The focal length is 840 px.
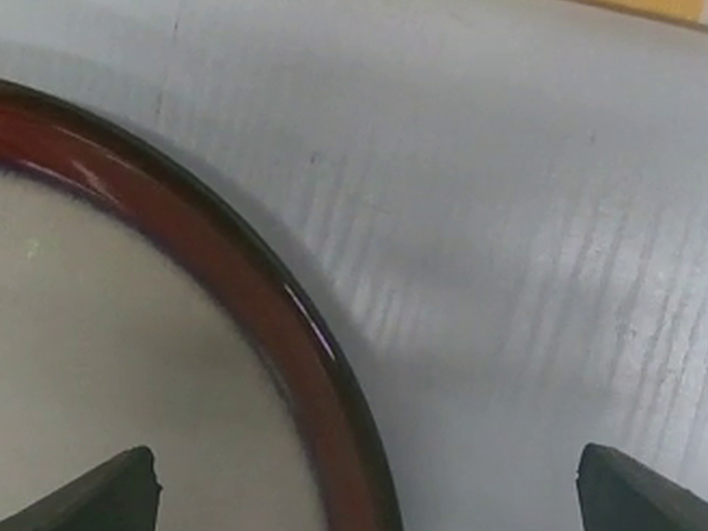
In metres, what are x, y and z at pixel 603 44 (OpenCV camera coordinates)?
(0.048, -0.042, 0.166)

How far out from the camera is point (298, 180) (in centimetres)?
17.2

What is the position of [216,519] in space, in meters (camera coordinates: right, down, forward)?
(-0.028, 0.052, 0.167)

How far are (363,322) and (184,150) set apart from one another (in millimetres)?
50

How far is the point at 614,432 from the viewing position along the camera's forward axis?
0.165m

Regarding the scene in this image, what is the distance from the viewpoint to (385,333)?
0.170 meters

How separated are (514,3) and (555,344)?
0.217 ft

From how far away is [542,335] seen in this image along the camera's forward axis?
0.547ft

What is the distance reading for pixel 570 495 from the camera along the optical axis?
0.166 meters

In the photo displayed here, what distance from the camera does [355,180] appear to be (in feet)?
0.560

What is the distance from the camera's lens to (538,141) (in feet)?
0.547

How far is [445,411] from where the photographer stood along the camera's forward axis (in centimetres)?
16.9

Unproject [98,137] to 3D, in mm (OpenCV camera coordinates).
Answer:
(-46, -23, 157)

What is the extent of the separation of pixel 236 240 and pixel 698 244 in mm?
89

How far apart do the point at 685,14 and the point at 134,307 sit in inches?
4.69

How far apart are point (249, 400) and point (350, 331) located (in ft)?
0.081

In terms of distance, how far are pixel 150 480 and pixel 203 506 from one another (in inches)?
1.10

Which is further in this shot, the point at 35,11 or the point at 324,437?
the point at 35,11

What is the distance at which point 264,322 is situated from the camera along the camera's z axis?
0.525 ft
